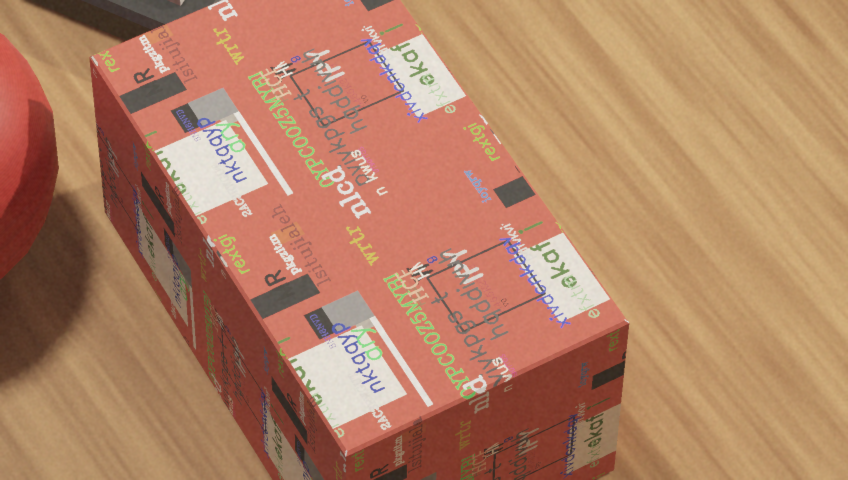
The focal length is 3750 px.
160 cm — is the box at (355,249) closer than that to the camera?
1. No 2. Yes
2
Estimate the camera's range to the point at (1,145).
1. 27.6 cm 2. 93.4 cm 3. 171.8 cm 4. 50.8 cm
2
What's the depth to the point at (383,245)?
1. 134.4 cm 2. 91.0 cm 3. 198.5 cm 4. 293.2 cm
2
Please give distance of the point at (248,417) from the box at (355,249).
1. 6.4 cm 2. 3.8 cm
1
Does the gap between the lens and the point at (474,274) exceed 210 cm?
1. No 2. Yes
1
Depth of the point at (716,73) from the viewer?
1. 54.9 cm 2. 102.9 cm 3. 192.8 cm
2
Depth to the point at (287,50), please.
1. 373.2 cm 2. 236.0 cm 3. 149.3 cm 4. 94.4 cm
4
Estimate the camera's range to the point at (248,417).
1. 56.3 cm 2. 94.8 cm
2
